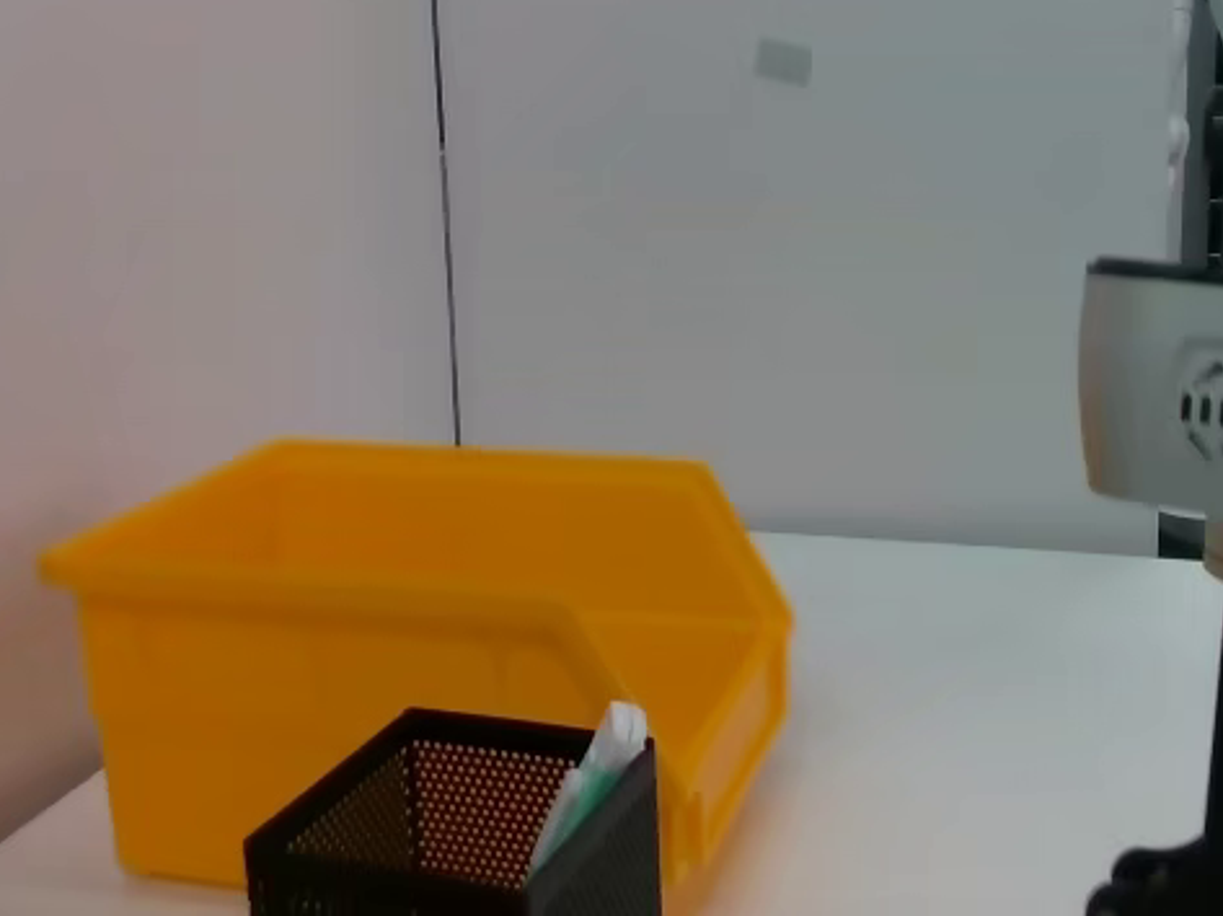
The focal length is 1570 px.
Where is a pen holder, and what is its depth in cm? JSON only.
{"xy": [425, 824], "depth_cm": 41.9}
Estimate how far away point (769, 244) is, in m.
0.857
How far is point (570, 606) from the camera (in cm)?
46.6
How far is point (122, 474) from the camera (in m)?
0.645
